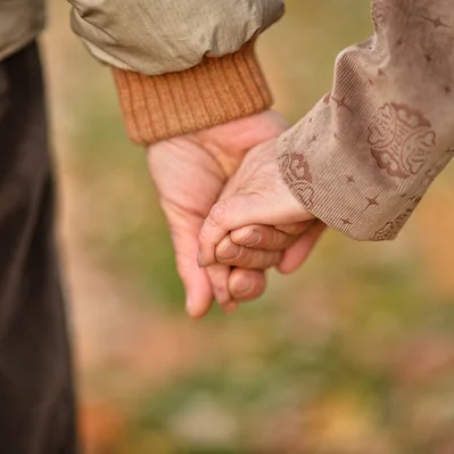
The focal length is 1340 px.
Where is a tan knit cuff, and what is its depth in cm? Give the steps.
Pixel: (192, 96)
Endpoints: (123, 112), (264, 80)
Size in pixels = √((264 - 123)² + (112 - 80)²) = 145 px
Real size ≈ 9.0 cm
Distance = focal length · real size / size in pixels = 1340 · 9.0 / 145 = 83.2 cm
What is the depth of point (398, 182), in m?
0.710
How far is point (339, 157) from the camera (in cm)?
72.4
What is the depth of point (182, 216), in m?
0.865
